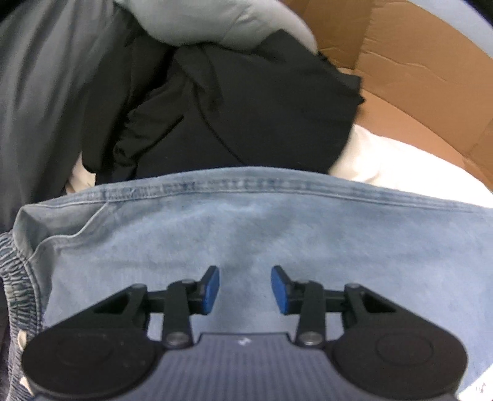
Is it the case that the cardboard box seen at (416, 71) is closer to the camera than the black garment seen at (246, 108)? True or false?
false
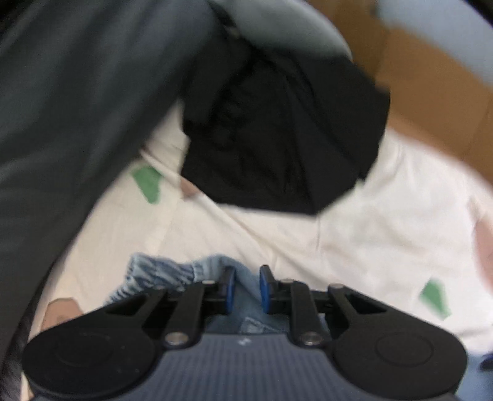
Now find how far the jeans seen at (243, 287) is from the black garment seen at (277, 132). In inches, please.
~6.0 in
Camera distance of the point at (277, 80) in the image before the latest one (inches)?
~6.4 in
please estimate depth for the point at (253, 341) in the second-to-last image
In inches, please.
~2.3 in
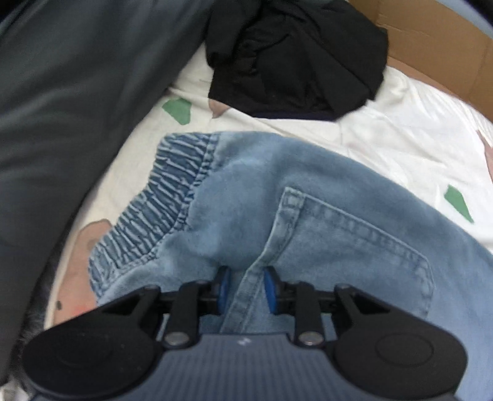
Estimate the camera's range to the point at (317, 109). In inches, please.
~8.4 in
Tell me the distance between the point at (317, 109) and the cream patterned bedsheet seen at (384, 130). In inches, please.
~3.3 in
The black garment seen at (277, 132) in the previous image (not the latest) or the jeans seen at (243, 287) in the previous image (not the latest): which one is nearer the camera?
the jeans
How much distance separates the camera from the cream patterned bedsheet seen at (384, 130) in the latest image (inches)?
~8.3 in
